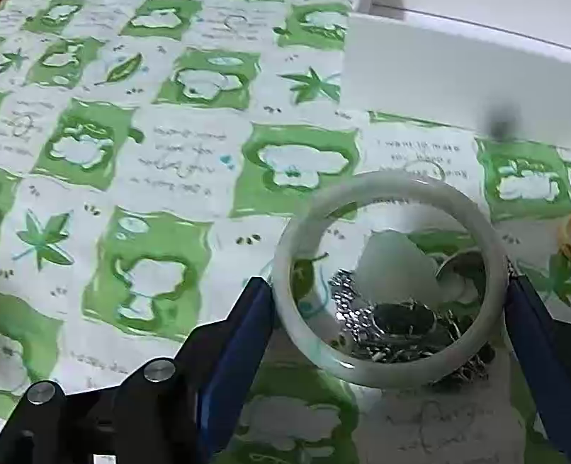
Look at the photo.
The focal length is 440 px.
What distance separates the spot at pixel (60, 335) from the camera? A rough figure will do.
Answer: about 5 inches
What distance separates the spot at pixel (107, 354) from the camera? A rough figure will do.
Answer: about 5 inches
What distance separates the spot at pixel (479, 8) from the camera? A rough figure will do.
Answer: about 8 inches
